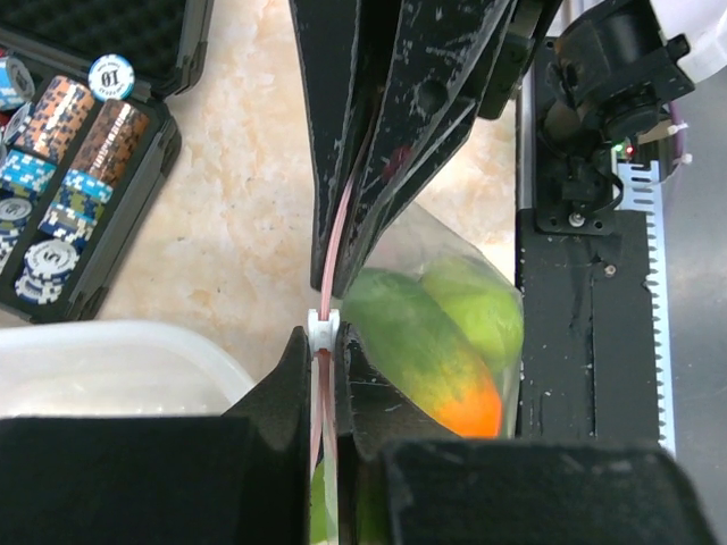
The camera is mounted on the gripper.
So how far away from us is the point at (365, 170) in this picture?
Approximately 13.7cm.
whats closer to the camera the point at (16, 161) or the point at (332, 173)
The point at (332, 173).
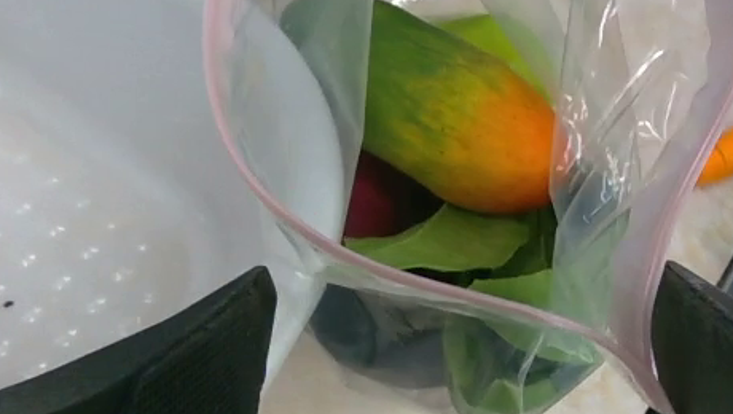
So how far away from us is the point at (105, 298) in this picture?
Approximately 34.0cm.
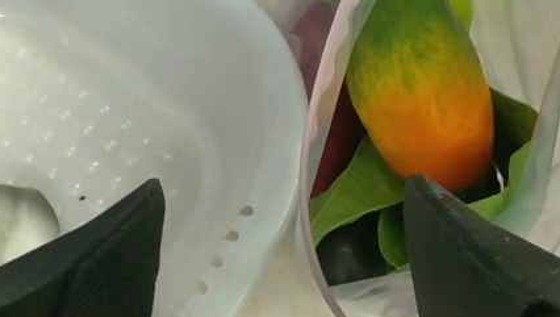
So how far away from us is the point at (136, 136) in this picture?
Approximately 37.9cm.
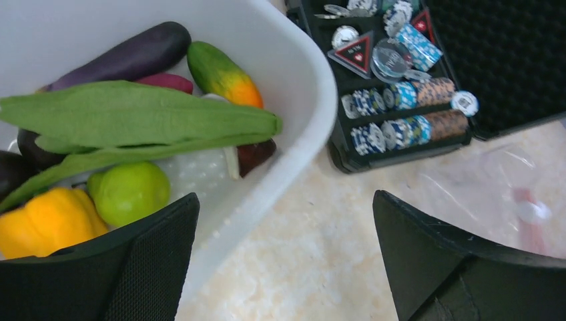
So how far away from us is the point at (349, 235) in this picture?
Approximately 38.7cm.
